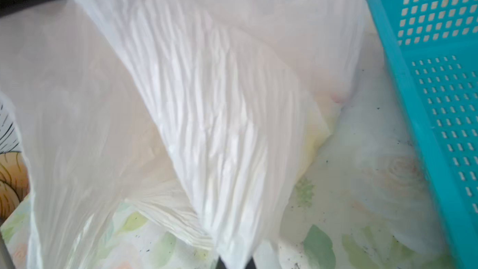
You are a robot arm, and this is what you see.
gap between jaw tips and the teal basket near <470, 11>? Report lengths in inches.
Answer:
15 inches
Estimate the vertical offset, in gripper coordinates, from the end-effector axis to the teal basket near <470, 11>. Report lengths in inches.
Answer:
up by 3 inches
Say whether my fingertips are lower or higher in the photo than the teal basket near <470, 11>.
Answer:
lower
